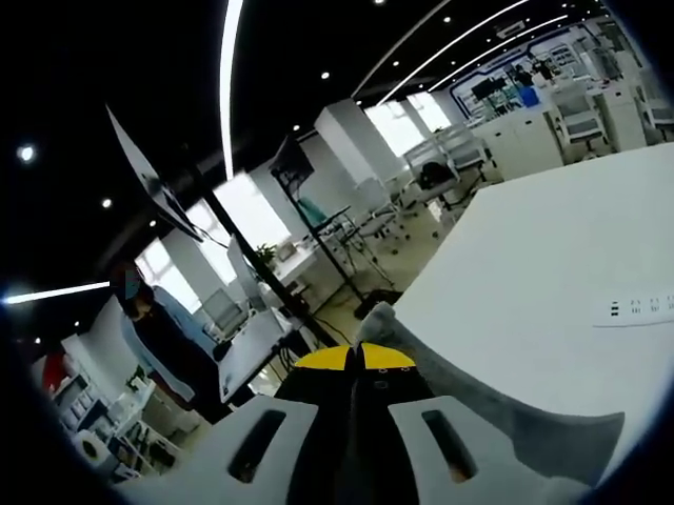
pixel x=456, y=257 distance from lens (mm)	546
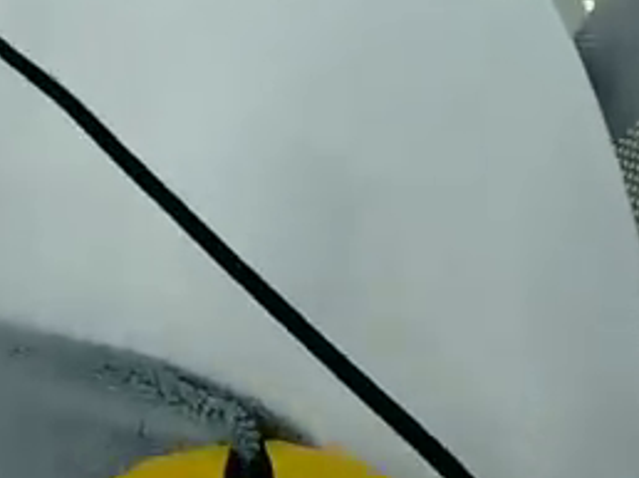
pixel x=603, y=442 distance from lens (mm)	121
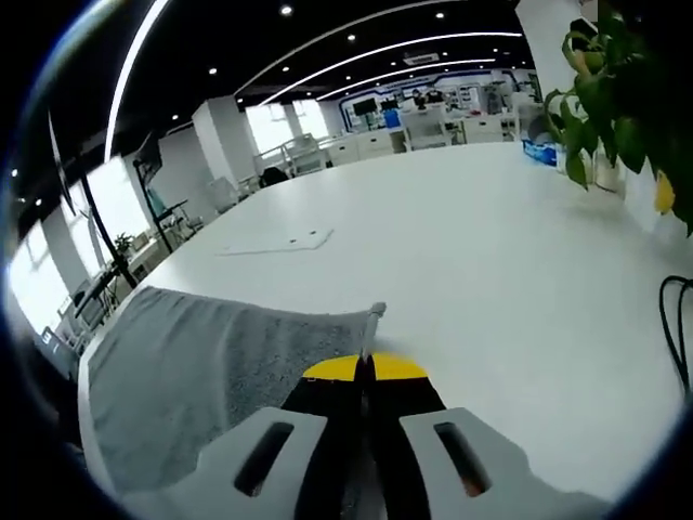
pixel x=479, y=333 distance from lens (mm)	139
